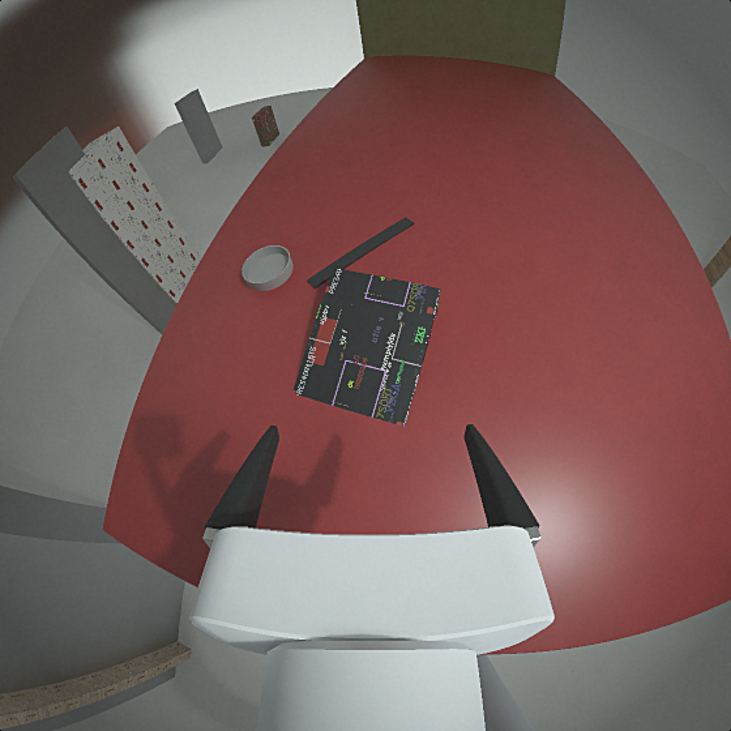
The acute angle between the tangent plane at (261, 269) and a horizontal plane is 1°.
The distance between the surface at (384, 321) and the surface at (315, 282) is 122 millimeters.
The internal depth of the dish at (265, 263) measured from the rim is 16 millimeters.
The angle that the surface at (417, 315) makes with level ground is 15°.
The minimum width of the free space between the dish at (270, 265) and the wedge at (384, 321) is 75 millimeters.
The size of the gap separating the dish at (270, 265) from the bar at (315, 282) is 29 millimeters.
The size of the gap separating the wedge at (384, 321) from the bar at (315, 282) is 22 millimeters.
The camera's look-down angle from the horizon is 64°.
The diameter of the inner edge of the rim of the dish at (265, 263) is 68 millimeters.
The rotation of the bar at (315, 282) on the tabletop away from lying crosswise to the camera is 40°.
